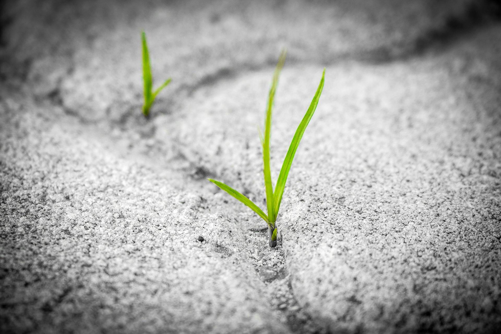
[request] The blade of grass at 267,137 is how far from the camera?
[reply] 0.103 meters from the camera.
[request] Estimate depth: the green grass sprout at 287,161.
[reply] Maybe 0.112 meters.
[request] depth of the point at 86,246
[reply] Around 0.117 meters.
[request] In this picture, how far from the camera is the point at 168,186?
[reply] The depth is 0.143 meters.
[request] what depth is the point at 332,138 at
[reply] 0.159 meters or so.
